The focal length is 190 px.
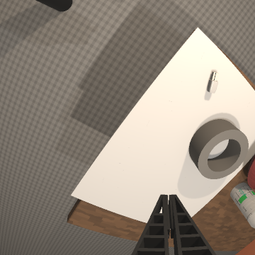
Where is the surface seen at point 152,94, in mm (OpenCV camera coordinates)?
(42, -55, 321)

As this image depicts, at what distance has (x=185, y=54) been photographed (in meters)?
0.295

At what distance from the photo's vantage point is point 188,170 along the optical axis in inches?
15.87

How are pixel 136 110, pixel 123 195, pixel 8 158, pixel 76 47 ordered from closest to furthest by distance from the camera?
pixel 136 110 < pixel 123 195 < pixel 76 47 < pixel 8 158

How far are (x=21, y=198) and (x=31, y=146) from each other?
461 millimetres

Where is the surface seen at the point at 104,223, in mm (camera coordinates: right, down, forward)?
(-65, 245, 459)

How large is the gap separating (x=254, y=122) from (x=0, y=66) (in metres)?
1.062

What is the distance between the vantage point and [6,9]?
0.689m

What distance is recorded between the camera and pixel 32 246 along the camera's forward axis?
1455 millimetres

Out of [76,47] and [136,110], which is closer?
[136,110]

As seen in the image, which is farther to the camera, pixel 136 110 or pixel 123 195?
pixel 123 195

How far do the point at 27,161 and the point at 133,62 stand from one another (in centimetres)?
81.9

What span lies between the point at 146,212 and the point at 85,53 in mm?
708

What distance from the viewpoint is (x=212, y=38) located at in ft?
2.751

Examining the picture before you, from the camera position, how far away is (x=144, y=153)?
37.1cm

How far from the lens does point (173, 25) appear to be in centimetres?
80.6

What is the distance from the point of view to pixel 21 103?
35.49 inches
